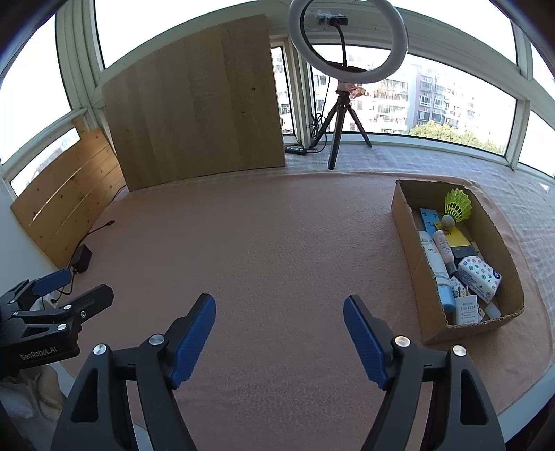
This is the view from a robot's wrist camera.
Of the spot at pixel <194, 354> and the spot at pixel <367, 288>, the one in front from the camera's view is the spot at pixel <194, 354>.
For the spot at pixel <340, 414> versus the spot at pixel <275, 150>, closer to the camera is the spot at pixel <340, 414>.
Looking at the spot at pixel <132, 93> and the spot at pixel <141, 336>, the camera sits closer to the spot at pixel <141, 336>.
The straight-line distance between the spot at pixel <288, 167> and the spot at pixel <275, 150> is 5.4cm.
